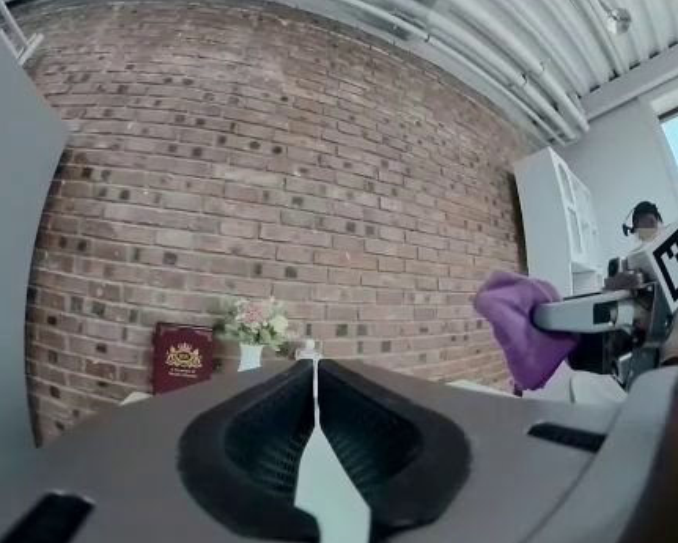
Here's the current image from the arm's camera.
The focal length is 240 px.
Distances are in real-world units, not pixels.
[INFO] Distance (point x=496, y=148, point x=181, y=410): 186cm
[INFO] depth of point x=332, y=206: 80cm
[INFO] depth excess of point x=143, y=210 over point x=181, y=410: 49cm
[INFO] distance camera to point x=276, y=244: 71cm
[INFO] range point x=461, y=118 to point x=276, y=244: 134cm
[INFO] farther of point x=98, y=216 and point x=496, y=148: Point x=496, y=148
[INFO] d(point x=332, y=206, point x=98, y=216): 77cm
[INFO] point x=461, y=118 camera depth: 119cm
